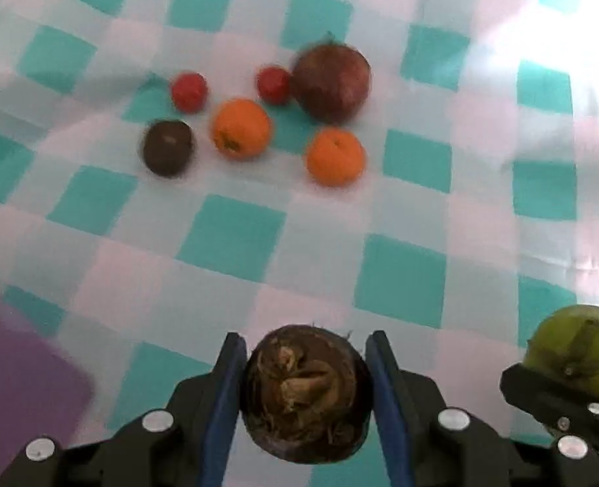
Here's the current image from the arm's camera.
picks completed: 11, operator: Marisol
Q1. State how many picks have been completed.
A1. 11 picks

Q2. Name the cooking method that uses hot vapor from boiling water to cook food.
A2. Steaming

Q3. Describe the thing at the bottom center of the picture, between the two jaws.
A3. A round, dark brown fruit or vegetable

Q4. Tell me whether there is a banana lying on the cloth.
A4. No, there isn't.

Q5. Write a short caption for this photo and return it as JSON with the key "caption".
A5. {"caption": "A gripper holds a round brown item above a checked cloth with small fruits on it"}

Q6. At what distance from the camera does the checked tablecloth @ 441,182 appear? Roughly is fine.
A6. 0.29 m

